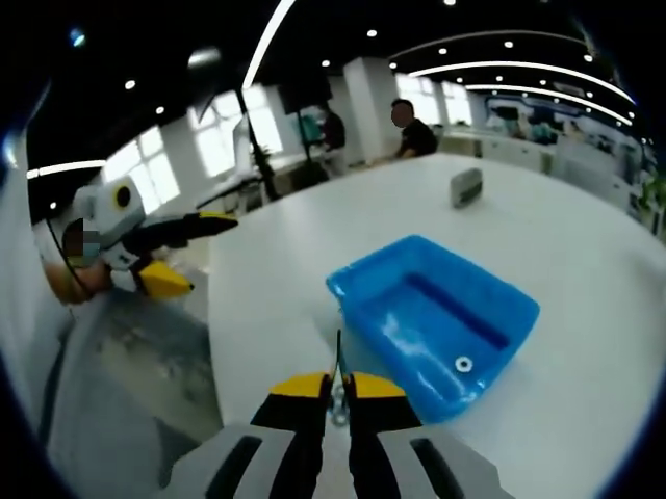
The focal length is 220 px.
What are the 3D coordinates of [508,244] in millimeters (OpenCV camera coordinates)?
(272, -34, 269)

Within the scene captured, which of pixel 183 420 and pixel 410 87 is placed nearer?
pixel 183 420

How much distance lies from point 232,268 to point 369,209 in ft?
1.05

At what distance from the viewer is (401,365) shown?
0.14 meters

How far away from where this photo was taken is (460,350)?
166 millimetres

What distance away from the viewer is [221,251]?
0.50 meters

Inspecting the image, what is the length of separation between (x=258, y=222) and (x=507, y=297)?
0.60m

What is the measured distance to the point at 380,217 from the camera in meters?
0.44

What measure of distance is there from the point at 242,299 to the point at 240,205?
7.374 ft

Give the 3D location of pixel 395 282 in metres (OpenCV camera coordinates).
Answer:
(0.072, 0.019, 0.258)

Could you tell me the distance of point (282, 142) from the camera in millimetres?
3747

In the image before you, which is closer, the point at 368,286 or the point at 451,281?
the point at 451,281

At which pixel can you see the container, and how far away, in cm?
(431, 322), 20.1 cm

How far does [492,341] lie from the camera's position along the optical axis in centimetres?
15.9

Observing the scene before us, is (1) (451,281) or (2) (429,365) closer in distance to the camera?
(2) (429,365)

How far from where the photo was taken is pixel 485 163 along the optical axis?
713 mm

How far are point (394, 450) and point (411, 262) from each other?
0.23m

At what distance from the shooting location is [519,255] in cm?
24.4

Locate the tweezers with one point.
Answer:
(339,355)
